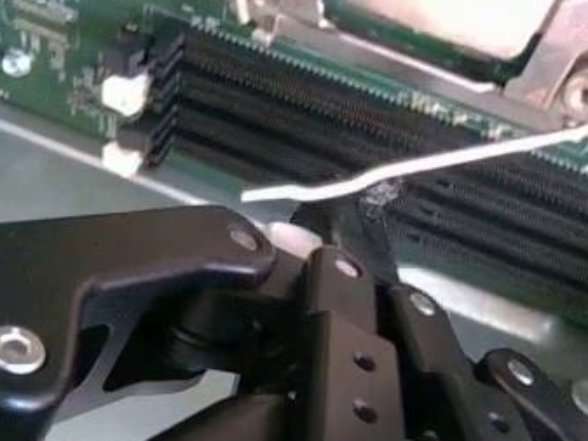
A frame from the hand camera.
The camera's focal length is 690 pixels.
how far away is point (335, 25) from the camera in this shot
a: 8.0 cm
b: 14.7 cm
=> b
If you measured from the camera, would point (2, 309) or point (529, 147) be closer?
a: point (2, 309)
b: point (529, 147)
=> a
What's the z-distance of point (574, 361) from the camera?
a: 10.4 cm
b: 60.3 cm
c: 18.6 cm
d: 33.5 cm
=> c
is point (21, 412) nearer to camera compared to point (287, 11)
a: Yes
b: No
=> a
